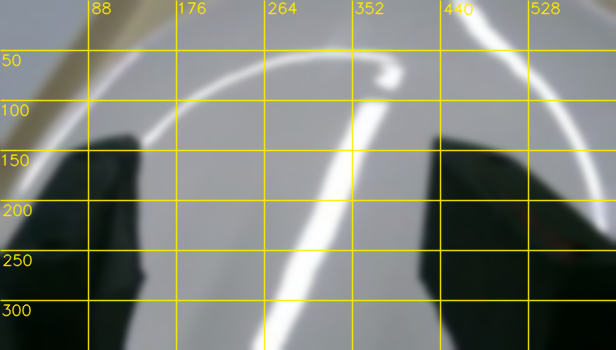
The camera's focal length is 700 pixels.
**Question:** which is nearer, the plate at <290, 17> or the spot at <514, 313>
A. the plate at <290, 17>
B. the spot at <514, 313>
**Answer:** B. the spot at <514, 313>

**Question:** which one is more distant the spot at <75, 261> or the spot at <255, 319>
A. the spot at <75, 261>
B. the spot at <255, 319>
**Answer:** B. the spot at <255, 319>

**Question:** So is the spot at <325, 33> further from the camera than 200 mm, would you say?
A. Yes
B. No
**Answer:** A. Yes

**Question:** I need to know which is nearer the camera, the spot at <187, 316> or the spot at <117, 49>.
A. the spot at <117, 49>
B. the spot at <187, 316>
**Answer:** B. the spot at <187, 316>

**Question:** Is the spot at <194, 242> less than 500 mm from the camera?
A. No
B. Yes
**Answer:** B. Yes

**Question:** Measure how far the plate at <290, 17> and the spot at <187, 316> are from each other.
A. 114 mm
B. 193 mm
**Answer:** A. 114 mm

